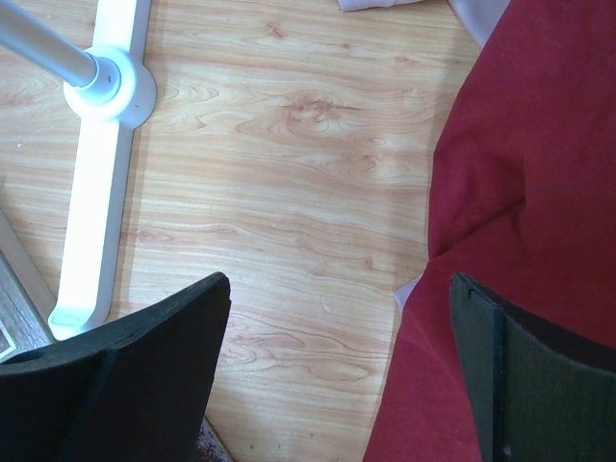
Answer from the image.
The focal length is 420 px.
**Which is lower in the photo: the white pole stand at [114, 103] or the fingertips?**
the fingertips

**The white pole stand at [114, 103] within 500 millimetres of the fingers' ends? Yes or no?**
yes

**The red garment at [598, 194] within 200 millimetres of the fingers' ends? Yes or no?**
yes

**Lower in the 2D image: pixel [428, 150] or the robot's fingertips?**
the robot's fingertips

